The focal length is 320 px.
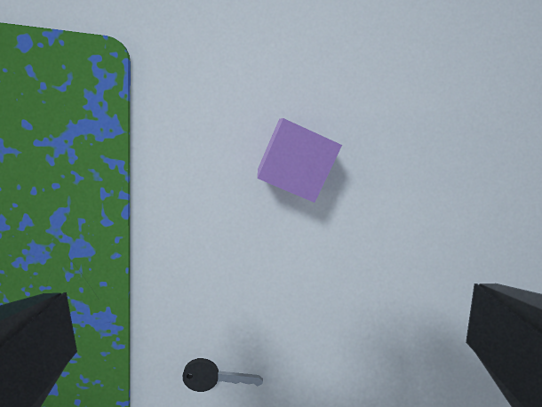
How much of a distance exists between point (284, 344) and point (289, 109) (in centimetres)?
14.3

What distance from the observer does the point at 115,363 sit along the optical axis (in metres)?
0.20

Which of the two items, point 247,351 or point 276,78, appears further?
point 247,351

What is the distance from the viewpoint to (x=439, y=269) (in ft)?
0.64

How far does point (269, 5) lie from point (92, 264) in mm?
168

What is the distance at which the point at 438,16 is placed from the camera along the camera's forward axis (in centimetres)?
16.1

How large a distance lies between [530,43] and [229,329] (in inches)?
9.07

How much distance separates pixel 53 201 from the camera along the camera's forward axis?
174 mm

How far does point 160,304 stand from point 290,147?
125mm

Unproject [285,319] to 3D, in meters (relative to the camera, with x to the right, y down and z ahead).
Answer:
(0.009, 0.072, 0.201)

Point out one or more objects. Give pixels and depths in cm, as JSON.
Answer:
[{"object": "block", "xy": [298, 160], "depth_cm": 14.7}, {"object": "key", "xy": [211, 376], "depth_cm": 20.5}]

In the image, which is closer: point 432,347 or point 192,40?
point 192,40

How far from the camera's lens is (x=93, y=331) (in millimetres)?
194

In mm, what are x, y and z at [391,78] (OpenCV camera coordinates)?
(63, -66, 168)

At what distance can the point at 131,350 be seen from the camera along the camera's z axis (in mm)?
202

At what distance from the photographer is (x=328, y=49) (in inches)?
6.41

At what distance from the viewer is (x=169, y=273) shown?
0.19 m

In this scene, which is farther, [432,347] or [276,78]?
[432,347]
